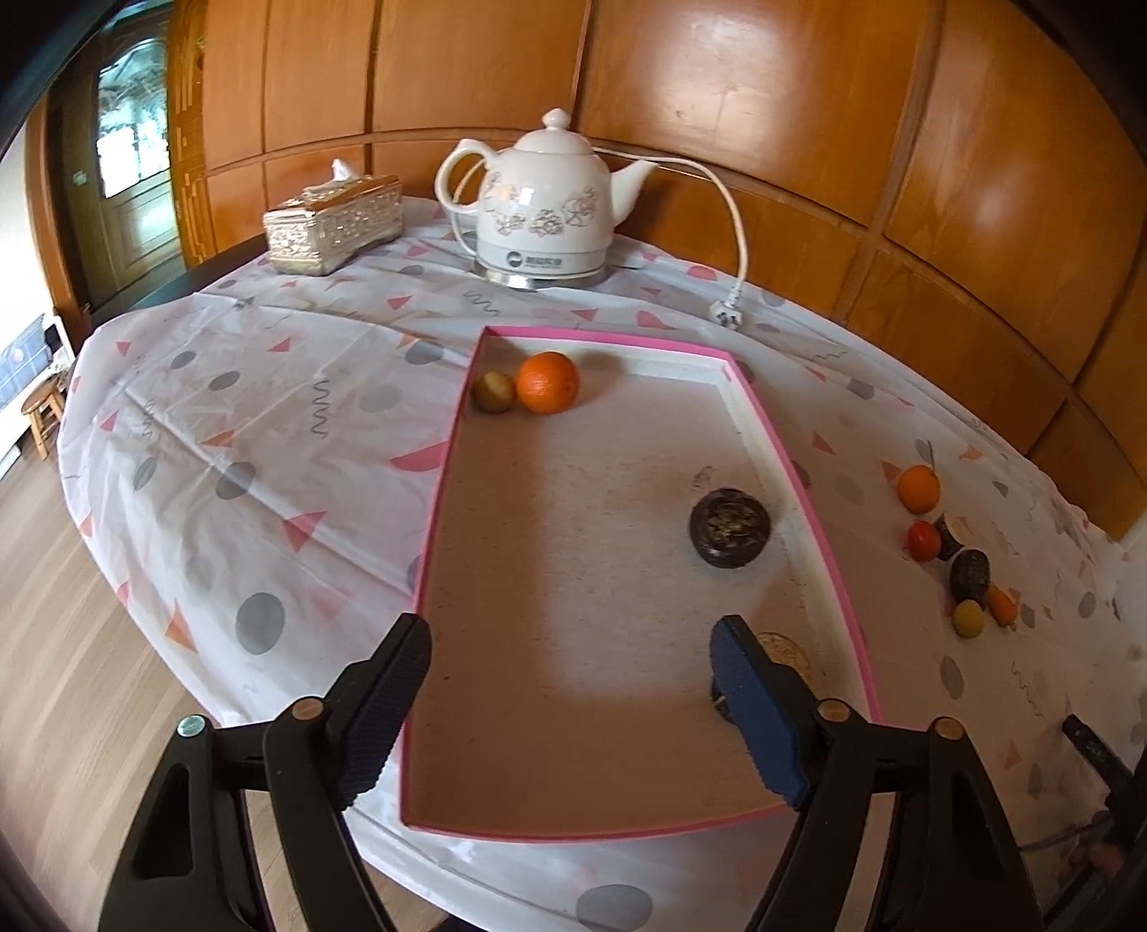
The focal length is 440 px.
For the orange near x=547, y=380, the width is 4 cm.
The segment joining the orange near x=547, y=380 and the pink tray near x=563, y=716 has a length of 18 cm.
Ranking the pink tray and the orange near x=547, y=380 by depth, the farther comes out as the orange.
